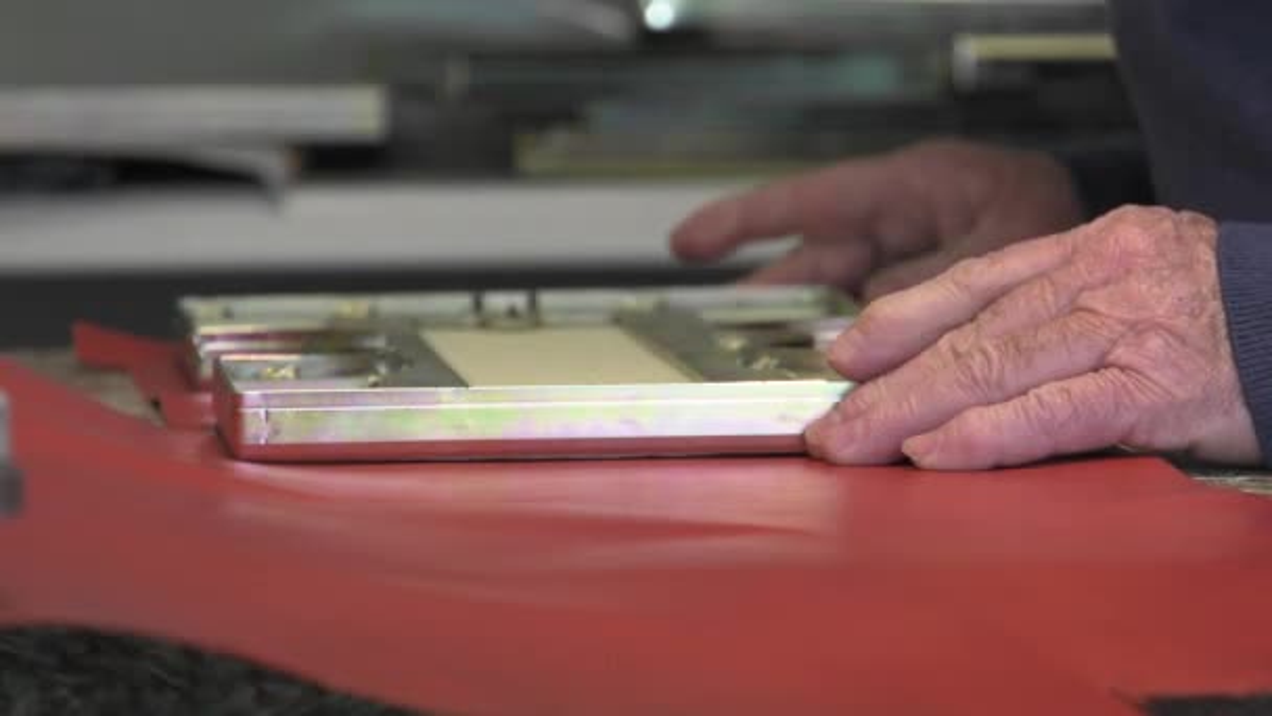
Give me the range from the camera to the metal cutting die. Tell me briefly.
Relative to the camera, the metal cutting die sits at a depth of 40.7 in.
